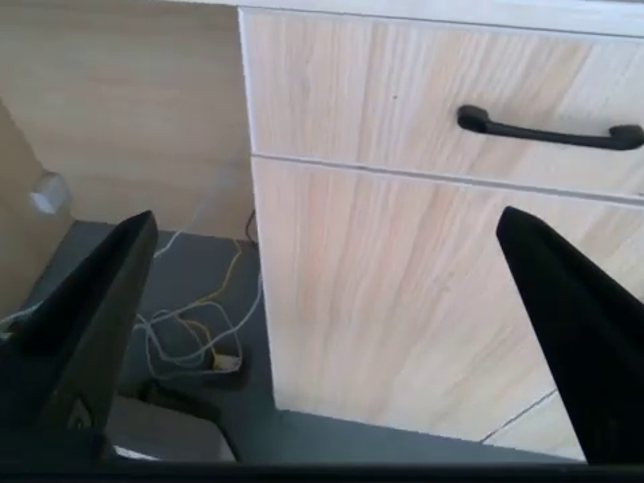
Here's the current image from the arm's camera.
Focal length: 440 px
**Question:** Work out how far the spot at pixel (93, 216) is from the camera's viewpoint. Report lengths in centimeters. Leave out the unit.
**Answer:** 139.0

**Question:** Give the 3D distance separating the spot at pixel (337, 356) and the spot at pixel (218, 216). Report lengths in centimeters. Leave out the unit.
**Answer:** 71.6

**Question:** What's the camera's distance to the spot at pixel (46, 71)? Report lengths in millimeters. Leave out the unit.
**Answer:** 959

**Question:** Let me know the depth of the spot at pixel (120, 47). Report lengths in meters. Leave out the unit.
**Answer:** 0.895

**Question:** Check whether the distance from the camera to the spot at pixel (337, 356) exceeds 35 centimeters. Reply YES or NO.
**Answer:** YES

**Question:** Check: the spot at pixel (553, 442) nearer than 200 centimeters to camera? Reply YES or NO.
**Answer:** YES

